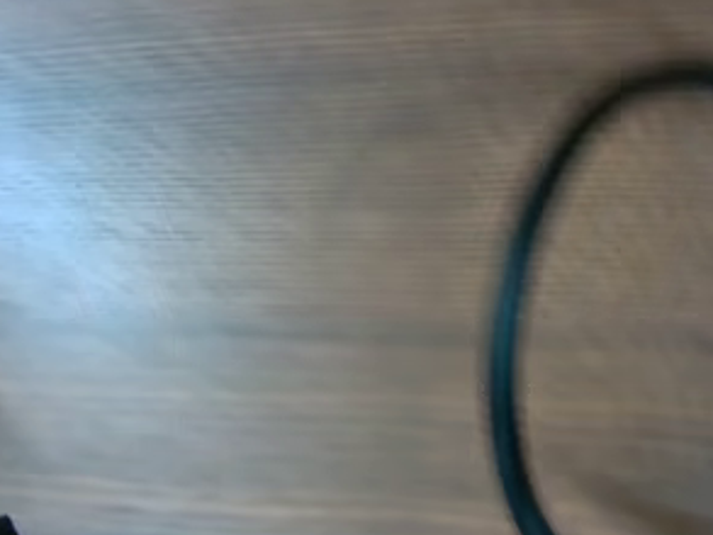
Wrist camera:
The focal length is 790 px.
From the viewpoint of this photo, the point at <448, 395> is 7 inches away.
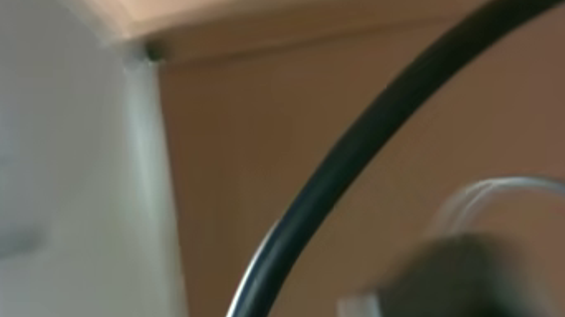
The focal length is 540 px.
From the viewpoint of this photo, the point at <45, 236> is 94 inches away.
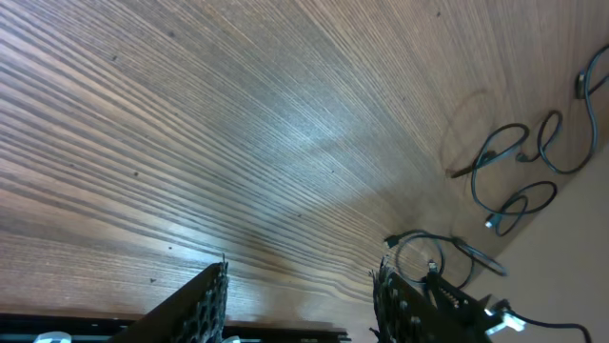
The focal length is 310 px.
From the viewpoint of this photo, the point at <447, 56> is 14 inches away.
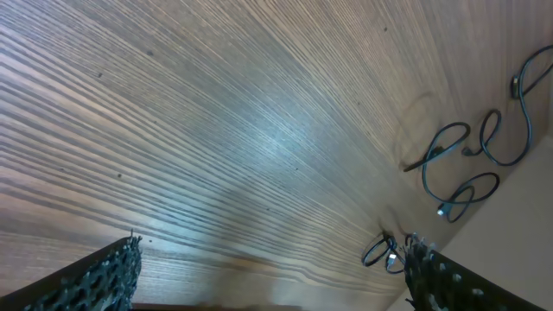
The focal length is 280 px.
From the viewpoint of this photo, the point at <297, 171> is 14 inches away.
